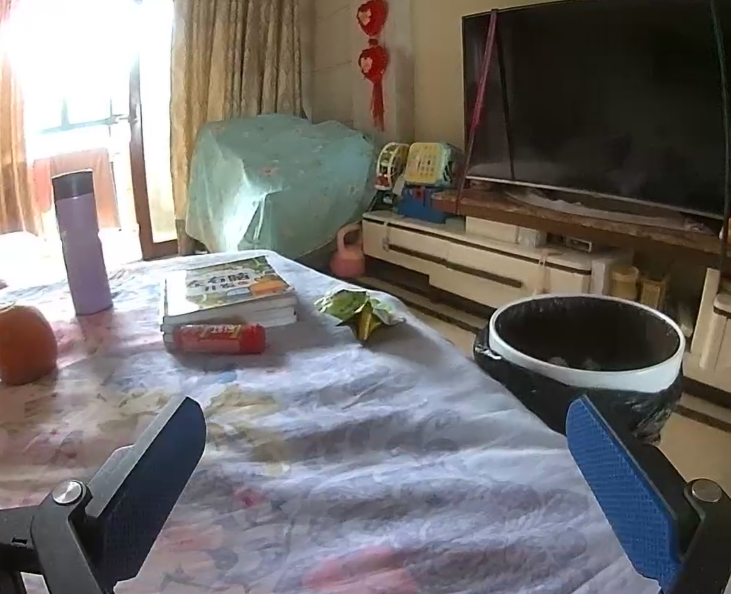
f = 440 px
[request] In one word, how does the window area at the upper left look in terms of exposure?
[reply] Overexposed
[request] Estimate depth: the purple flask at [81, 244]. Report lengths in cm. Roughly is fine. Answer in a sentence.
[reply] Looking through the camera, the purple flask at [81, 244] is about 47 centimeters away.
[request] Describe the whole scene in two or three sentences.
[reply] A gripper with blue-padded jaws faces a table covered with a floral cloth, which holds a purple bottle, a round orange object, a stack of books, a red tube and a crumpled green item. A bin with a white rim and a black liner stands beside the table. Behind it are a large dark television on a low cabinet, something draped in a light teal cover, and a bright window with curtains.
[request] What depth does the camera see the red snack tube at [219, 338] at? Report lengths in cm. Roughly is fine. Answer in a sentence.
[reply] The estimated depth of the red snack tube at [219, 338] from the camera is 40 centimeters.
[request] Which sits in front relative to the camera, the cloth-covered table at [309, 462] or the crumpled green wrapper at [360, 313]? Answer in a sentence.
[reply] Of the cloth-covered table at [309, 462] and the crumpled green wrapper at [360, 313], the camera is closer to the cloth-covered table.
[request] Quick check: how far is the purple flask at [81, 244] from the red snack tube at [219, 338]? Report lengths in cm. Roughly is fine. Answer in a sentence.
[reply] In the real scene, the purple flask at [81, 244] and the red snack tube at [219, 338] are separated by 25 centimeters, point to point.
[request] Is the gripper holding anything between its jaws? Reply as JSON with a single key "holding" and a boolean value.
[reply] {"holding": false}
